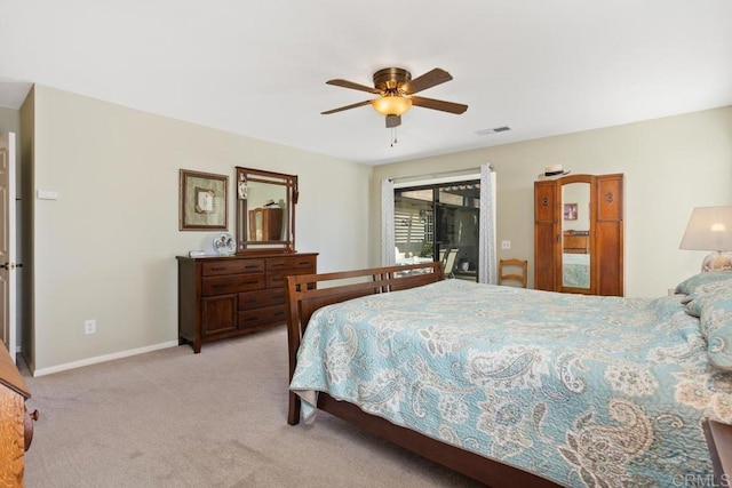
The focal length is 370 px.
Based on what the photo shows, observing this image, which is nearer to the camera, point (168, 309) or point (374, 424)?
point (374, 424)

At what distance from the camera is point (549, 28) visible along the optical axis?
2.14 meters

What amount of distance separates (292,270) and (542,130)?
129 inches

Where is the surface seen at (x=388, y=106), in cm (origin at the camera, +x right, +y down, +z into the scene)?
(17, -102, 271)

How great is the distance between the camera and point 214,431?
2.12m

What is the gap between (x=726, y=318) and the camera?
1.16m

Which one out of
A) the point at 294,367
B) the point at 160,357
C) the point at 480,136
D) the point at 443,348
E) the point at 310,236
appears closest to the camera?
the point at 443,348

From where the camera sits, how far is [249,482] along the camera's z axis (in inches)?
65.9

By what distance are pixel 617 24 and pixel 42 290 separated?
4.48m

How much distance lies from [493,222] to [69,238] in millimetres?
4470

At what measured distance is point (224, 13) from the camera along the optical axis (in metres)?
2.01

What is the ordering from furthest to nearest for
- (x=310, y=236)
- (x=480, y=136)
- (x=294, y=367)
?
(x=310, y=236) > (x=480, y=136) > (x=294, y=367)

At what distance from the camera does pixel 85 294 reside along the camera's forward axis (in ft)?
10.5

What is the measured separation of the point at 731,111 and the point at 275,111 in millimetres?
4235

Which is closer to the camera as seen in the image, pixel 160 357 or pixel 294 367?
pixel 294 367

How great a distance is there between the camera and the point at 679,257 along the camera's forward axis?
362 centimetres

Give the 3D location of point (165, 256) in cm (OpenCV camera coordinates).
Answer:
(-205, 13, 373)

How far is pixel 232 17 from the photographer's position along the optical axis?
2051mm

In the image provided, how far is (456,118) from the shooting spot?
370cm

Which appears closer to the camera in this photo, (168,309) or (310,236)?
(168,309)

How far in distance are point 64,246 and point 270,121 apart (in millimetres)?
2155

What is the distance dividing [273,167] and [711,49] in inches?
163

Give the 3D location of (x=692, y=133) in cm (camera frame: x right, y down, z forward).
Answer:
(314, -107, 352)
